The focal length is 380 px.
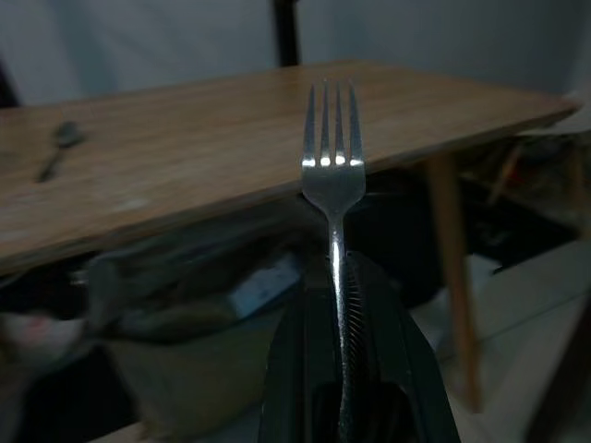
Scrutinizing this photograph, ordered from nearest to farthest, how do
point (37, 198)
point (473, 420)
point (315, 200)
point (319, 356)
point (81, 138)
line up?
point (319, 356) → point (315, 200) → point (37, 198) → point (81, 138) → point (473, 420)

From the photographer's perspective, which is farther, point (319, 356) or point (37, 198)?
point (37, 198)

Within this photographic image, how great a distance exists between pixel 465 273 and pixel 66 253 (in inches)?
25.44

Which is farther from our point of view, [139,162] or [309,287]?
[139,162]

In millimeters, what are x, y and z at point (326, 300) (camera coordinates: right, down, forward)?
(7, 18, 82)

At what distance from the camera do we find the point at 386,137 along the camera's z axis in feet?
1.592

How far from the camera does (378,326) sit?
0.077 meters

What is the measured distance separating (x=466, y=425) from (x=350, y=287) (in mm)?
950

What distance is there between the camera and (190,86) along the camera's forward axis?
0.880 meters

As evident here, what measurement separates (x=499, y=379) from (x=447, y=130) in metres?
0.735

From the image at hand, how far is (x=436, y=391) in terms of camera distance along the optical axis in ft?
0.219

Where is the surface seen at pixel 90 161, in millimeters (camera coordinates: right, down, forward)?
(-271, -73, 492)

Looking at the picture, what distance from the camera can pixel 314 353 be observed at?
0.236 feet

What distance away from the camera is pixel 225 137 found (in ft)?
1.726

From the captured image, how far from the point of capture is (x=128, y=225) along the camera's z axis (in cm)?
35.2

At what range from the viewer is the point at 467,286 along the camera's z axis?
2.351ft

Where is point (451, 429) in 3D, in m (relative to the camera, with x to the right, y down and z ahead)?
(0.026, 0.035, 0.062)

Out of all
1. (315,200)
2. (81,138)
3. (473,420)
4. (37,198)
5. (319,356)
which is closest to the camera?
(319,356)

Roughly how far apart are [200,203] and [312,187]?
26.1 centimetres

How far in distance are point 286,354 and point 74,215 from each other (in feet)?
1.200

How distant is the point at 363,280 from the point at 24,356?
1.234 meters

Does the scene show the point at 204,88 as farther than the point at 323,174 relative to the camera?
Yes

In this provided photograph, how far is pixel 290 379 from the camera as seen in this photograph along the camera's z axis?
0.069 meters
